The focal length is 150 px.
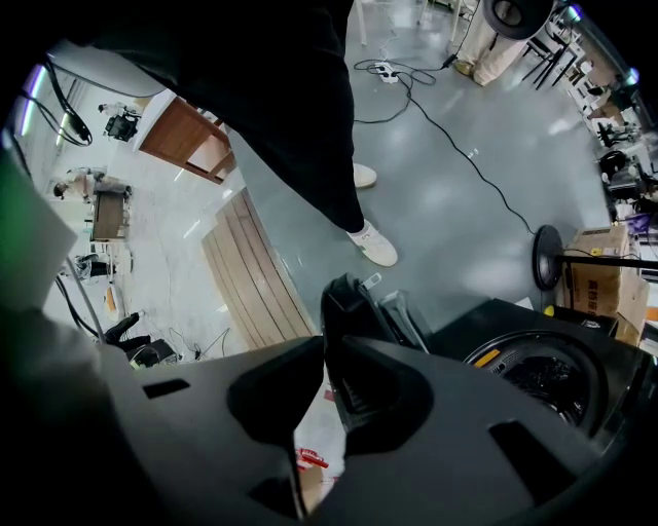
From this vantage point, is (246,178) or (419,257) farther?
(246,178)

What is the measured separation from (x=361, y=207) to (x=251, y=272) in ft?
2.392

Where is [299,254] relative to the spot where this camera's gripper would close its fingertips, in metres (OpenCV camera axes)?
(-0.139, -0.087, 0.601)

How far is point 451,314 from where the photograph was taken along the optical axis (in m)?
0.624

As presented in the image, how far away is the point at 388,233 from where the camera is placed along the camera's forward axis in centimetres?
66.7

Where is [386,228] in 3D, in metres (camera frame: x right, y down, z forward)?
(0.246, -0.149, 0.667)

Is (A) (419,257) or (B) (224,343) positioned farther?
(B) (224,343)

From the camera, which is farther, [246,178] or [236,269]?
[236,269]

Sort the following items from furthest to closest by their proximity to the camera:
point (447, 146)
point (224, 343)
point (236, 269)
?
point (224, 343)
point (236, 269)
point (447, 146)

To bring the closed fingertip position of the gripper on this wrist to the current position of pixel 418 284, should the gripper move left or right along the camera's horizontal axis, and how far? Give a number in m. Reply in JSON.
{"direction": "right", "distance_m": 0.408}

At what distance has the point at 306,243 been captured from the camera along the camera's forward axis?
69.9 cm

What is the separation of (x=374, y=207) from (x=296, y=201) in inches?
14.35

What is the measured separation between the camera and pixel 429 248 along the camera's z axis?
0.637 m

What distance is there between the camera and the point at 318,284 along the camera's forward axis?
0.699 meters

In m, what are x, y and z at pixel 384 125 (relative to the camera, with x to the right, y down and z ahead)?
(0.273, -0.704, 0.628)

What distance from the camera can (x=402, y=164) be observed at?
2.073 ft

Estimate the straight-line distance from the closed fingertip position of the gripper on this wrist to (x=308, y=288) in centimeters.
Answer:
61.4

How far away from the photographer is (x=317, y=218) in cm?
68.5

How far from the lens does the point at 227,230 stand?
35.44 inches

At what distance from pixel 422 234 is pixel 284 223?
644mm

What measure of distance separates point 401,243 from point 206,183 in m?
1.711

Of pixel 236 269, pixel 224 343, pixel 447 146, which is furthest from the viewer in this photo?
pixel 224 343

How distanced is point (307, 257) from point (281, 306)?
37.1 cm

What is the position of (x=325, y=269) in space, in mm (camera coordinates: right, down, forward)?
(-26, 36, 690)

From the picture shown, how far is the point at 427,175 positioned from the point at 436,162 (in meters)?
0.096

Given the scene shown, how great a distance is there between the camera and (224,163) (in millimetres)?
975

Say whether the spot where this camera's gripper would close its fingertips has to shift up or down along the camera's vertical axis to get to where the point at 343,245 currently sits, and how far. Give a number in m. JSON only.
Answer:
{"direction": "up", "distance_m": 0.125}
